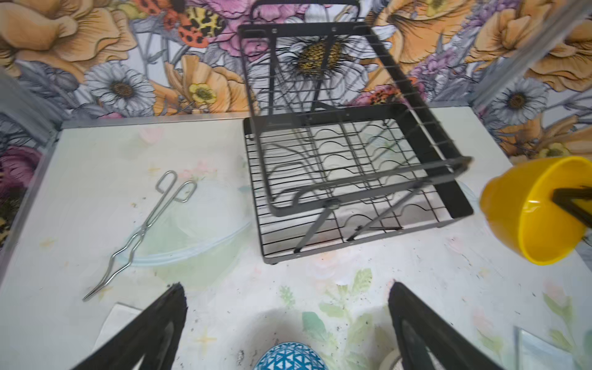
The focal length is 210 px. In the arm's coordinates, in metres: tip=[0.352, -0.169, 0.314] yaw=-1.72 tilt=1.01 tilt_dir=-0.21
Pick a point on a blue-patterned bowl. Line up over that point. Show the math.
Blue-patterned bowl: pixel (288, 357)
Going straight down, the gripper lands at: (270, 310)
Error right in the picture ≈ 0.024 m
Error up in the picture ≈ -0.050 m
Picture right, in the arm's axes = (cos(yaw), sin(yaw)) = (cos(-1.72), sin(-1.72)) = (-0.149, -0.989)
Picture up, in the arm's axes = (-sin(yaw), cos(yaw)) = (0.989, -0.149)
Move = error right * picture right + error up * picture up = 0.024 * (-0.149, -0.989) + (-0.050) * (0.989, -0.149) = (-0.053, -0.016) m
Goal = tip + move = (0.352, -0.169) + (-0.053, -0.016) = (0.299, -0.185) m
Distance to move = sqrt((-0.053)^2 + (-0.016)^2) = 0.055 m
Lined up before moving (within 0.02 m)? 0.055 >= 0.02, so no
